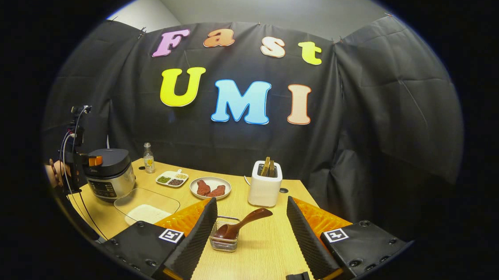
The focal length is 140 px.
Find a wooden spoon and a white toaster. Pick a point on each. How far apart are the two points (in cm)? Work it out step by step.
Wooden spoon: at (240, 225), depth ≈ 25.5 cm
White toaster: at (265, 190), depth ≈ 51.0 cm
Difference in the image plane ≈ 7.4 cm
Depth difference = 51.0 - 25.5 = 25.5 cm
Straight-line distance = sqrt(difference in the image plane^2 + depth difference^2) = sqrt(7.4^2 + 25.5^2) = 26.6 cm
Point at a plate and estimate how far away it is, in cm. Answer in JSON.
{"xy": [213, 184], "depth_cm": 67.1}
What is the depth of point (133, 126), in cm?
75.2
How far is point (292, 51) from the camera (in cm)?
82.2
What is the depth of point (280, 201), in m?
0.573
